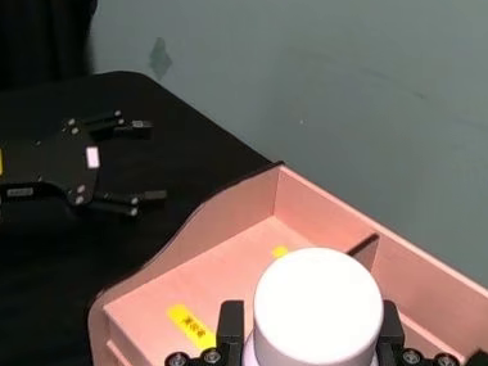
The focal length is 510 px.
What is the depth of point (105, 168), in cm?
64.4
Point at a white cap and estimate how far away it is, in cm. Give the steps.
Pixel: (317, 302)
Endpoints: (254, 323), (380, 323)
Apparent size = 380 - 254 = 126 px
Real size ≈ 3.2 cm
Distance = focal length · real size / apparent size = 510 · 3.2 / 126 = 13.0 cm
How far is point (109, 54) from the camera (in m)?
1.001
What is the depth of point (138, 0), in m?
0.862
